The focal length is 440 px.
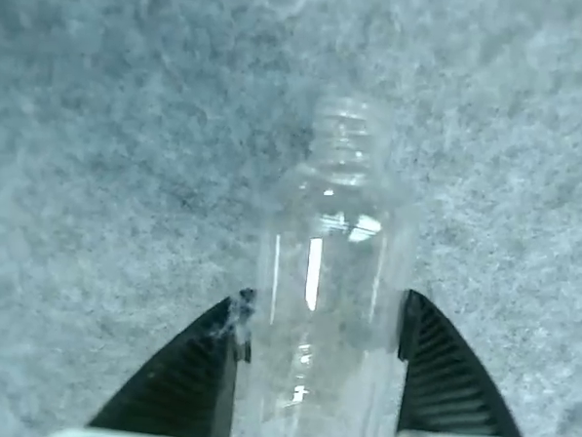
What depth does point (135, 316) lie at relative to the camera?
0.480ft

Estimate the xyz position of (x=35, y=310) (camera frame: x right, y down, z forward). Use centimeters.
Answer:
(-8.3, 3.0, 14.7)

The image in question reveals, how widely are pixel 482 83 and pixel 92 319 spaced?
0.138 metres

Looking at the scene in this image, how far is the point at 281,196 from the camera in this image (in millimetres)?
126

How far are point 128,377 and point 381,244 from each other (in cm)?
10.1

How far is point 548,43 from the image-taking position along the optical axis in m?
0.111

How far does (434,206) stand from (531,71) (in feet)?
0.141

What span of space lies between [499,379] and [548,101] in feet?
0.306

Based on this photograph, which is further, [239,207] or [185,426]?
[239,207]

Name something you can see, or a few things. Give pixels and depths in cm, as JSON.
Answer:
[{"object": "capless bottle", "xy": [332, 254], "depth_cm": 12.5}]

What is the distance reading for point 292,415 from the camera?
143 mm

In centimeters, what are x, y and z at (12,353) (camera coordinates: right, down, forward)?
(-9.5, 4.6, 15.4)

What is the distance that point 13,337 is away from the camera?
0.151 m

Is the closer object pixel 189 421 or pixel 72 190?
pixel 189 421

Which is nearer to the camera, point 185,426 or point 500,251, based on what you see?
point 185,426

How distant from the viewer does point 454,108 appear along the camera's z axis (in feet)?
0.385

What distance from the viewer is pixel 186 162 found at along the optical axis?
12.6cm

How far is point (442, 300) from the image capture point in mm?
139
